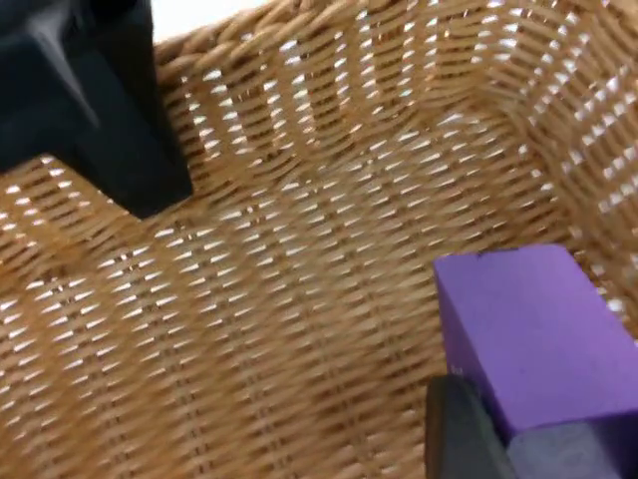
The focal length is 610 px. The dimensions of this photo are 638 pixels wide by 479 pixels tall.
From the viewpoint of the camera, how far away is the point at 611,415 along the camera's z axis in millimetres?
105

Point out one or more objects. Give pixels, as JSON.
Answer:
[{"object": "purple block", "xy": [533, 334]}]

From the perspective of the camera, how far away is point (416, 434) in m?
0.22

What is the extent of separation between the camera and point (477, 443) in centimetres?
8.9

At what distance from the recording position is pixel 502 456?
3.38 inches

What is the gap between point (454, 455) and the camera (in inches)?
3.39
